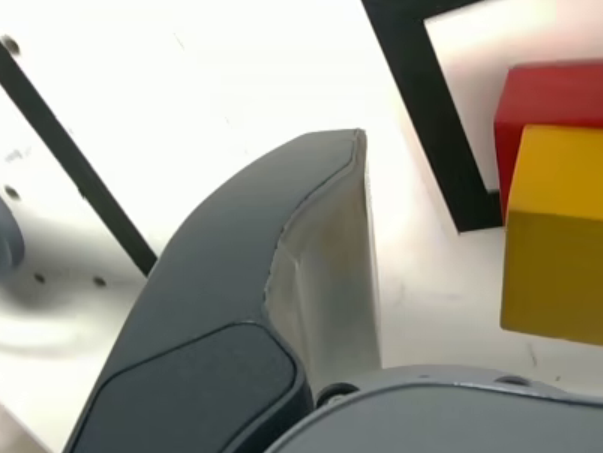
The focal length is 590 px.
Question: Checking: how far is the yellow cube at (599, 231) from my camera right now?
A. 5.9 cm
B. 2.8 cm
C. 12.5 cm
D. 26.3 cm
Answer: C. 12.5 cm

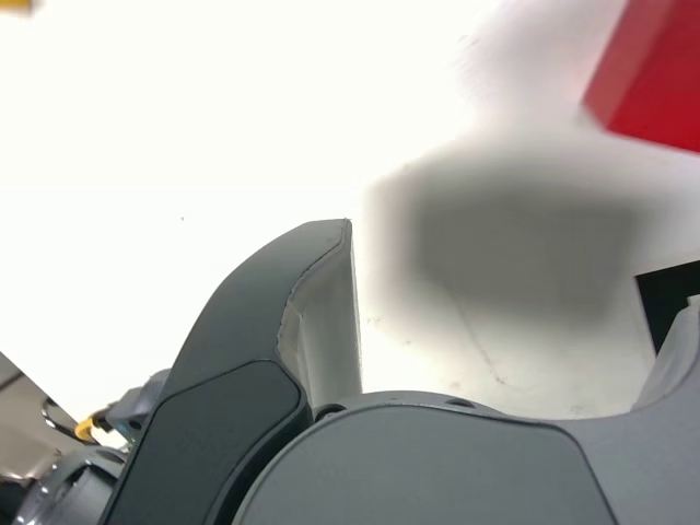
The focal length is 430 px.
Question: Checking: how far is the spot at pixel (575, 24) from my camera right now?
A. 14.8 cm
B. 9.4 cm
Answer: A. 14.8 cm

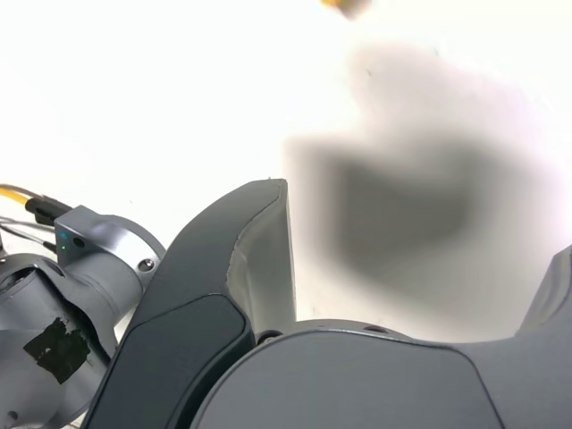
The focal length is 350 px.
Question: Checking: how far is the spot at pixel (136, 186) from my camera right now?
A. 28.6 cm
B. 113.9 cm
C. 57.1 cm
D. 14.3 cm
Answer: A. 28.6 cm

